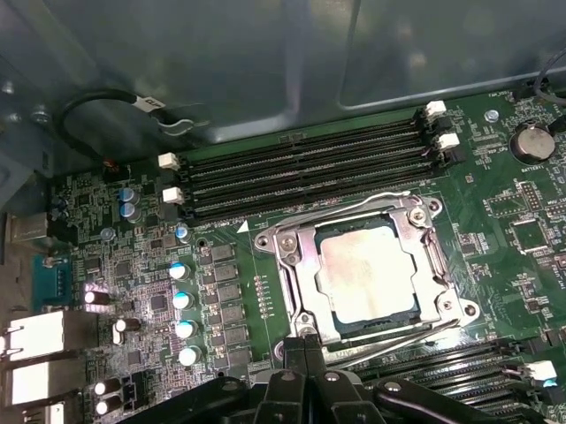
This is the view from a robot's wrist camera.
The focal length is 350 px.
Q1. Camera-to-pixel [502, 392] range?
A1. 6.2 inches

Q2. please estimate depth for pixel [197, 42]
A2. 5.5 inches

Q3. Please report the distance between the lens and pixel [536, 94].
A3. 8.3 inches

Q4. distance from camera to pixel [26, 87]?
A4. 5.4 inches

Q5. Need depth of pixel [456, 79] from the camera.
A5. 7.7 inches

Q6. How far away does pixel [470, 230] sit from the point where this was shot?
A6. 7.3 inches

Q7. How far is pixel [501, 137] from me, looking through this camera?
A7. 7.9 inches

